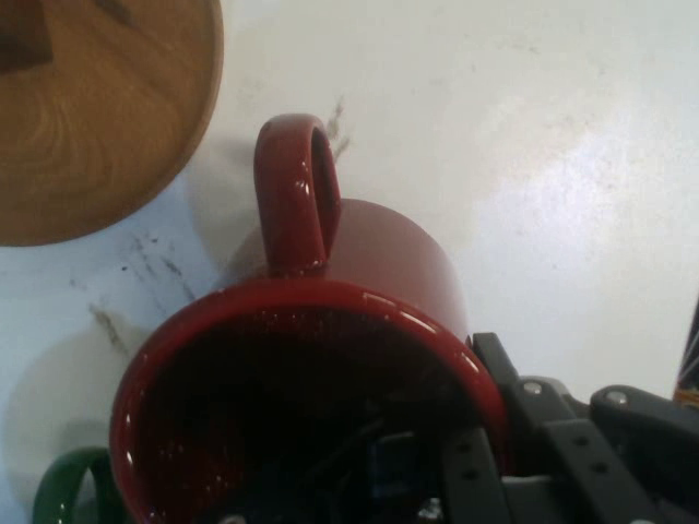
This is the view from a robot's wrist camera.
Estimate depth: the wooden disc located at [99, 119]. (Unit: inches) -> 9.4 in
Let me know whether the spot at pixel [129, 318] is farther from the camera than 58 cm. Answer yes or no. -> no
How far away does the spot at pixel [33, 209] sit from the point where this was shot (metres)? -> 0.240 m
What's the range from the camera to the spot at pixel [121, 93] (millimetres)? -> 238 mm
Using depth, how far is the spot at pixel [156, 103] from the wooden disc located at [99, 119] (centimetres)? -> 2.1 cm
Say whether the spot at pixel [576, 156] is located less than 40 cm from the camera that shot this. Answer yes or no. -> yes
